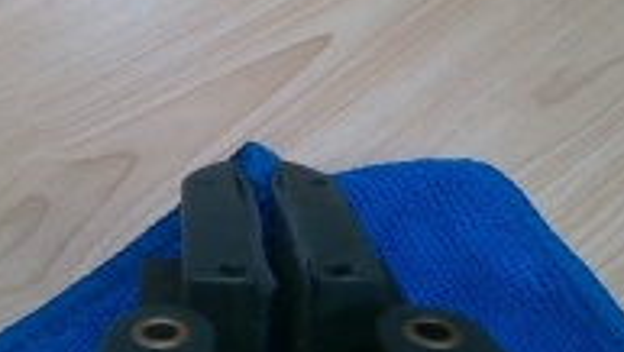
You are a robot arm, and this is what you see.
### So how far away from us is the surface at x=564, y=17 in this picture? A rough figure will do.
10 in

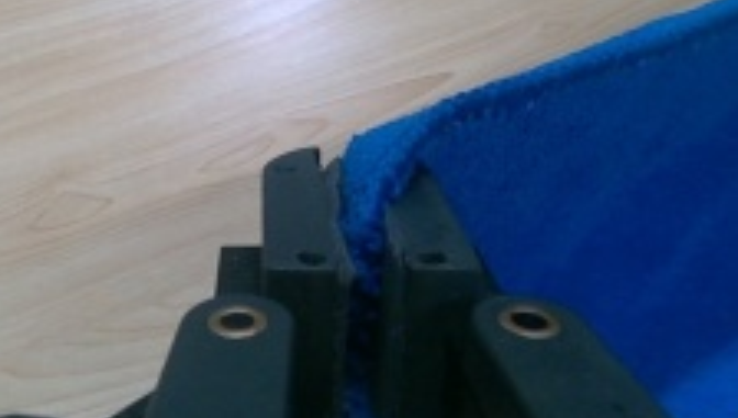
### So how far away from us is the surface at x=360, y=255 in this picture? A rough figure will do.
4 in

